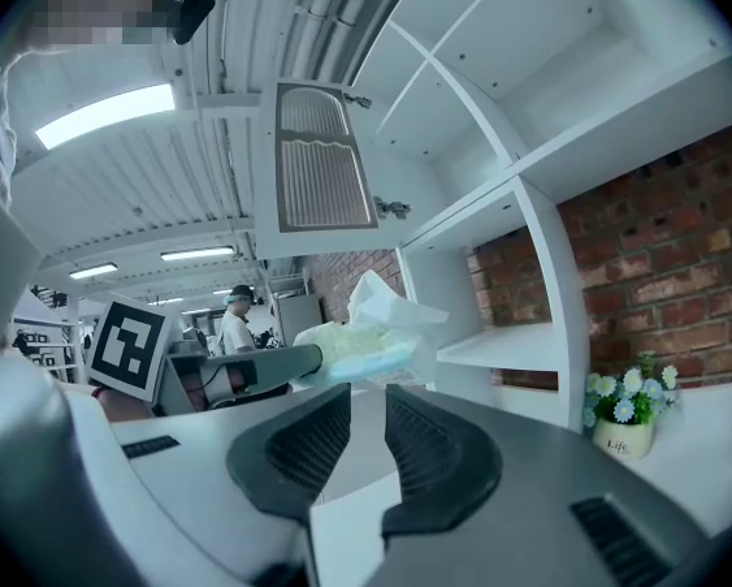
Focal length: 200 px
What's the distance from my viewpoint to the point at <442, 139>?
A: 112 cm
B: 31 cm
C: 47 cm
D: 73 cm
C
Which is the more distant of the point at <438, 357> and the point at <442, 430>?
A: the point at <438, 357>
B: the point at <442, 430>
A
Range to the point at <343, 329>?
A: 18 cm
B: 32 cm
A
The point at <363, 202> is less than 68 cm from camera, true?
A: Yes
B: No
A
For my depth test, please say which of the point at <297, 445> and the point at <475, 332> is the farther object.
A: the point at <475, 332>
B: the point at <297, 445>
A
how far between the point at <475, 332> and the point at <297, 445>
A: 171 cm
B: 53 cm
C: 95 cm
B
